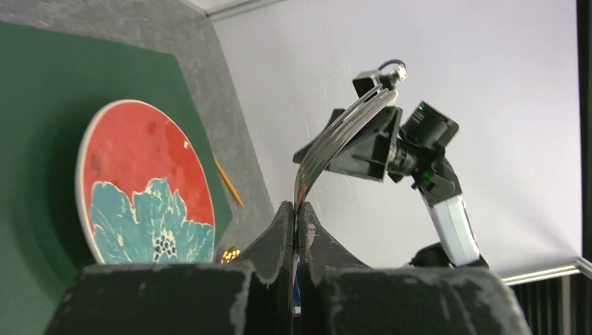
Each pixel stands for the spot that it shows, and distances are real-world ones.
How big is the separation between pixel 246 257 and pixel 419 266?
65.4 cm

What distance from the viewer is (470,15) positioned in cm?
77.0

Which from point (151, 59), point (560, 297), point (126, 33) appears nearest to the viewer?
point (126, 33)

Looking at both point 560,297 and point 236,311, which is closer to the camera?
point 236,311

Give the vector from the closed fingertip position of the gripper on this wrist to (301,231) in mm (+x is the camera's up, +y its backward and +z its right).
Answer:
(-3, 47, 2)

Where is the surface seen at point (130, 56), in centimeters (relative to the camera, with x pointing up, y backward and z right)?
(13.5, -36.3, -20.7)

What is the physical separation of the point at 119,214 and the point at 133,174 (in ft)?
0.155

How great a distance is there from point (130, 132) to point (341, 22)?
2.188ft

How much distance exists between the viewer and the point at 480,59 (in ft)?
2.629

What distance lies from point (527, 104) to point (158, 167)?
0.947m

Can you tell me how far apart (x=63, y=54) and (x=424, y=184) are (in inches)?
18.97

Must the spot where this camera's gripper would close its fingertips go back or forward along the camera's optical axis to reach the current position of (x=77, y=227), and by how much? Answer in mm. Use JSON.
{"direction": "forward", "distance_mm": 84}

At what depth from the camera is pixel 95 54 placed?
0.993 feet

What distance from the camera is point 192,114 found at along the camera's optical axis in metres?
0.496

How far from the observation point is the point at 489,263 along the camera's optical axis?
99.5cm

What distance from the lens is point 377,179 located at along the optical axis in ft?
1.296

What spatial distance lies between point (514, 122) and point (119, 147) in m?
0.965

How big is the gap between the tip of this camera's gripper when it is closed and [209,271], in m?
0.116

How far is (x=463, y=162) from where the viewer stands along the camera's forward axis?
0.891 m

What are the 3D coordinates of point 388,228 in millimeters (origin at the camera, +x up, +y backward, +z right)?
(-195, -967, 281)

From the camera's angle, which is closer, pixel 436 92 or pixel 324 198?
pixel 436 92

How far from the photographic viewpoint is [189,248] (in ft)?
1.180

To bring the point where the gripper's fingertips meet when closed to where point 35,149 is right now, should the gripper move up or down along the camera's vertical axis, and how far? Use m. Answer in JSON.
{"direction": "up", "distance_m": 0.032}

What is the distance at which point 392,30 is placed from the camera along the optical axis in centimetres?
79.4

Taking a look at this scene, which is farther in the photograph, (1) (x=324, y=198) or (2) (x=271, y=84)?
(1) (x=324, y=198)

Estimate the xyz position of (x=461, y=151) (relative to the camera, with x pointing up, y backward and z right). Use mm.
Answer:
(47, -880, 469)

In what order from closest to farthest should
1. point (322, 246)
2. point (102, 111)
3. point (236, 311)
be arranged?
1. point (236, 311)
2. point (322, 246)
3. point (102, 111)
